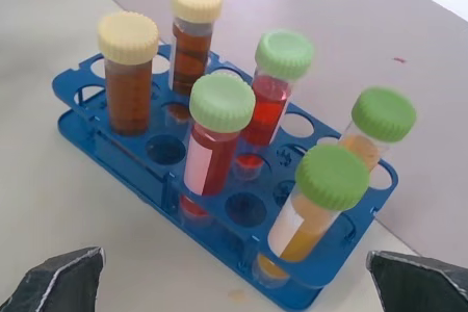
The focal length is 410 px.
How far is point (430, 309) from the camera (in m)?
0.078
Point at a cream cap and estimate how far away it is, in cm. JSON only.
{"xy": [126, 33], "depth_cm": 22.5}
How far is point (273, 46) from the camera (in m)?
0.241
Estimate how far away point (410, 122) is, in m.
0.226
